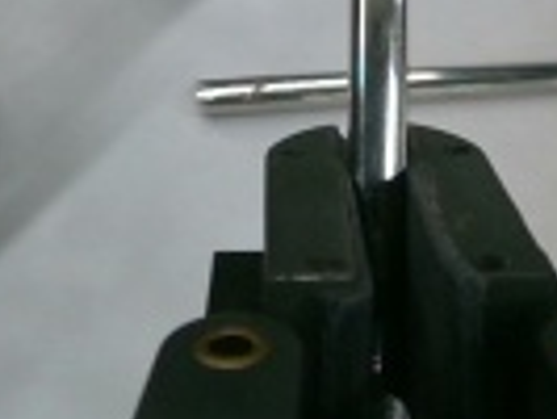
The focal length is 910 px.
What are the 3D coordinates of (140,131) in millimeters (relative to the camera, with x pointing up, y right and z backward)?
(17, -30, -202)

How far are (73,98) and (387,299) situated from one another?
12.8cm

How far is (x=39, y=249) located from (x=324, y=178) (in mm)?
112

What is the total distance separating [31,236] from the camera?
19.4 centimetres

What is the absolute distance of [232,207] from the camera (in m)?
0.198

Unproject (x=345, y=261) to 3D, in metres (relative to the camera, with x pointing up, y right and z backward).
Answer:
(-0.005, 0.006, -0.081)

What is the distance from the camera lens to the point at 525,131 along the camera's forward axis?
8.09 inches

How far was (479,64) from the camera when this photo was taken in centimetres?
21.0

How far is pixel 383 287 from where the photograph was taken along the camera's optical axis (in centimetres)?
9.4

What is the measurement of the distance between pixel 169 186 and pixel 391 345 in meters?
0.112

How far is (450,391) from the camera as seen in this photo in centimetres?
7.9

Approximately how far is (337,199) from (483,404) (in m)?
0.025

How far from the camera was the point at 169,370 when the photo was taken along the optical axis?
7.0 centimetres

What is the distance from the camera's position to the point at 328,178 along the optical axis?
96 mm

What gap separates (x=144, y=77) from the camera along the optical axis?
0.205 m

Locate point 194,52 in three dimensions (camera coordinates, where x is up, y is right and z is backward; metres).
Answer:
(0.036, -0.019, -0.207)

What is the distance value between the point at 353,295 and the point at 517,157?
13.5 centimetres
